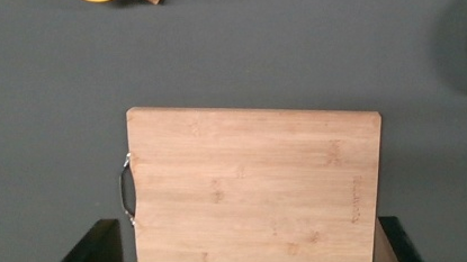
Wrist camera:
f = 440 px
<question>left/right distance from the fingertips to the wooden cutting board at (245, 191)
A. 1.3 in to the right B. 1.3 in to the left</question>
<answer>B.</answer>
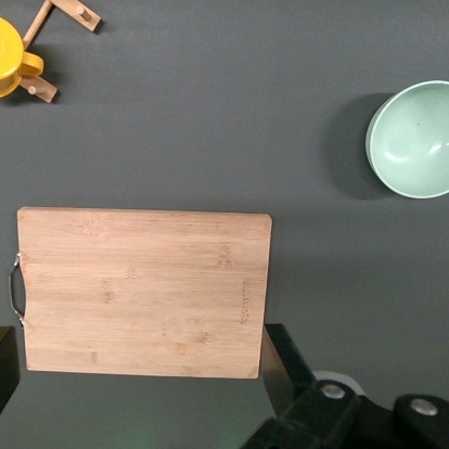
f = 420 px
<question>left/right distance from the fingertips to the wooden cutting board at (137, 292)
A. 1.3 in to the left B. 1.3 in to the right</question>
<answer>A.</answer>
